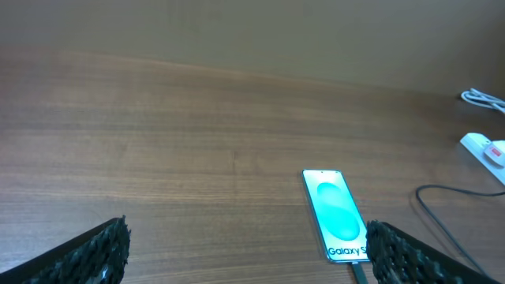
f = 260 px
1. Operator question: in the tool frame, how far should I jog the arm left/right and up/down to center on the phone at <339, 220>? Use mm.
right: 120 millimeters, down: 179 millimeters
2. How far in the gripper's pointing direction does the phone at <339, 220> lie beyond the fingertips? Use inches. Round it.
roughly 8 inches
